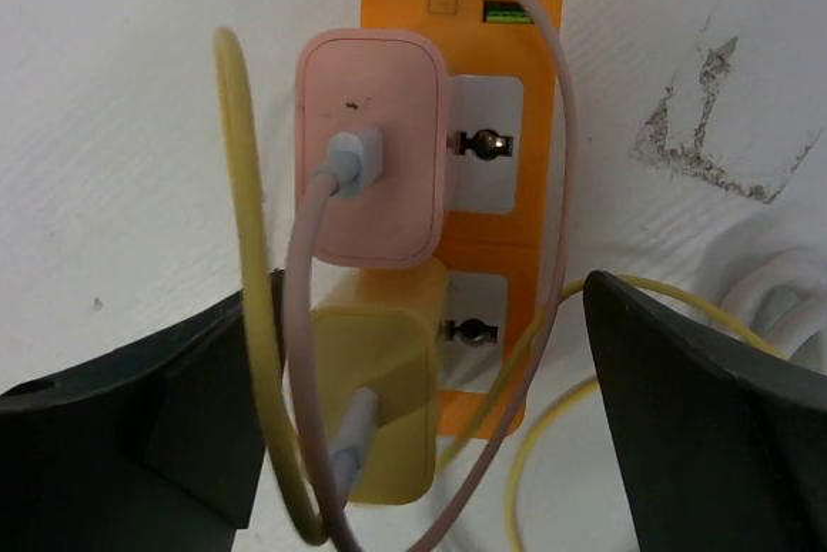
The yellow plug — left of the gripper or not?
Options: No | Yes
Answer:
Yes
Can you confirm the jaws are lined up with the orange power strip to within 2 centimetres?
Options: Yes | No
Answer:
No
how far till the fingertips are even with the orange power strip
Options: 13.2 centimetres | 7.3 centimetres
Answer:
7.3 centimetres
